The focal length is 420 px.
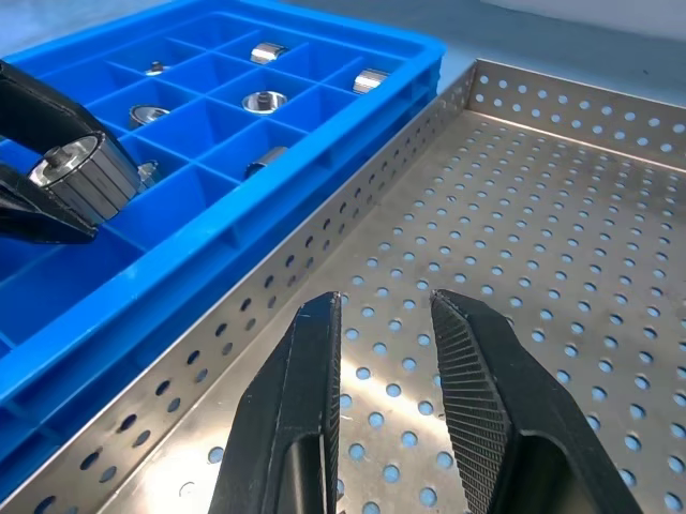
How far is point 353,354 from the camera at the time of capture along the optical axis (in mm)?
211

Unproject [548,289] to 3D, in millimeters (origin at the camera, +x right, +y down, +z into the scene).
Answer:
(122, 20, 241)

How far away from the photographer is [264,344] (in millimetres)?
213

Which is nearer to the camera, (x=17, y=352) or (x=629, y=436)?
(x=17, y=352)

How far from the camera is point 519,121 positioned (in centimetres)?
36.2

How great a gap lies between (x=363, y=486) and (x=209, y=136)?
0.246m

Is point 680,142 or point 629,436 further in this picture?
point 680,142

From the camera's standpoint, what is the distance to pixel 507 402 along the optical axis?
6.1 cm

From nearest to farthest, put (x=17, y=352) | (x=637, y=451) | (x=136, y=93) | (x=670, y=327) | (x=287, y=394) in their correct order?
(x=287, y=394)
(x=17, y=352)
(x=637, y=451)
(x=670, y=327)
(x=136, y=93)

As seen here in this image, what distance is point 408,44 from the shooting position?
32.6cm

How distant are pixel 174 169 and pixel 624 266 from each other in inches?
10.84

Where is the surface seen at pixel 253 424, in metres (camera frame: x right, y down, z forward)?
(-0.012, 0.024, 0.061)

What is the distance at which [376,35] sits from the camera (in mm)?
333

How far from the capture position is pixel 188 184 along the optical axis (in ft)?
0.787

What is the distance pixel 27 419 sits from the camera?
0.144 m

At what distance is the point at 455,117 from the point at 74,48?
0.300 meters

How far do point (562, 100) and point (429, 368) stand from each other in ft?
0.861

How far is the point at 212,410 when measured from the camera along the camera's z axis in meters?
0.190

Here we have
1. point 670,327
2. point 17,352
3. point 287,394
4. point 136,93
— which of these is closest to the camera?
point 287,394

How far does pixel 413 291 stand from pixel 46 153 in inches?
7.37

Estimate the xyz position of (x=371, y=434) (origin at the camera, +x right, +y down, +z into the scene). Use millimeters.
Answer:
(16, 78, 183)

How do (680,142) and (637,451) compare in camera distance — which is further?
(680,142)
